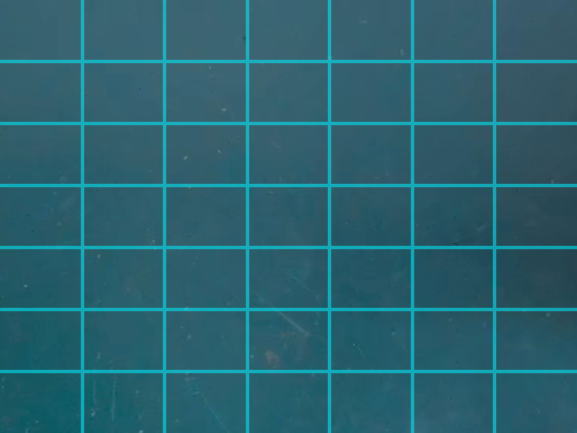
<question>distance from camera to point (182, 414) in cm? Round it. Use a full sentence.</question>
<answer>Point (182, 414) sits 23 cm from the camera.</answer>
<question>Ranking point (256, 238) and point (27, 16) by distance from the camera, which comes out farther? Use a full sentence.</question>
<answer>Comparing point (256, 238) with point (27, 16), the object at greater depth is point (27, 16).</answer>
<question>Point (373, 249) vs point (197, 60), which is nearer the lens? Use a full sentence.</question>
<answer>Of point (373, 249) and point (197, 60), the lower depth value goes to point (373, 249).</answer>
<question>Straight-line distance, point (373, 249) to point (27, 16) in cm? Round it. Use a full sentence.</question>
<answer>The direct distance between point (373, 249) and point (27, 16) works out to 26 cm.</answer>
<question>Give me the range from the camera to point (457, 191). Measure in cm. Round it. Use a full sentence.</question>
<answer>Measured from the camera, point (457, 191) is 18 cm away.</answer>
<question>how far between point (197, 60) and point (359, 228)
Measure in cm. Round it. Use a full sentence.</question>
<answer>The Euclidean distance from point (197, 60) to point (359, 228) measures 12 cm.</answer>
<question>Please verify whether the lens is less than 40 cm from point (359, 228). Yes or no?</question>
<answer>Yes</answer>
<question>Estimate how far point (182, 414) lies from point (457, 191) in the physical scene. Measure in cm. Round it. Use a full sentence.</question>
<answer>The 3D distance between point (457, 191) and point (182, 414) comes to 14 cm.</answer>
